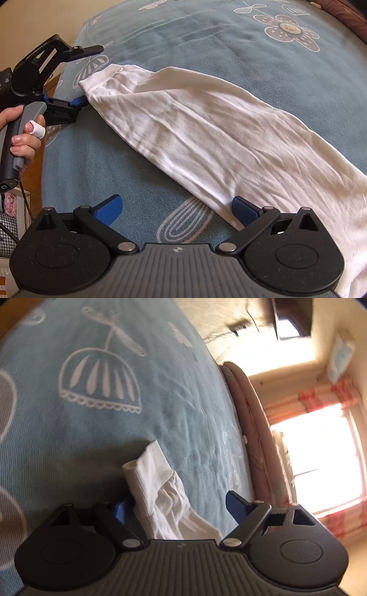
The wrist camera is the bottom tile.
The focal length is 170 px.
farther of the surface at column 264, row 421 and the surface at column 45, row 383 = surface at column 264, row 421
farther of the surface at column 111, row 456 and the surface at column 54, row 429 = surface at column 111, row 456
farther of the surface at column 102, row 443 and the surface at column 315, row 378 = surface at column 315, row 378
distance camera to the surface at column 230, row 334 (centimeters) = 125.8
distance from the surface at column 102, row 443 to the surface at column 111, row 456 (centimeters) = 1.4
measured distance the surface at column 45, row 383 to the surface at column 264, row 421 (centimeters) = 107.2
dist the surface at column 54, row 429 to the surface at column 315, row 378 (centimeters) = 309.5
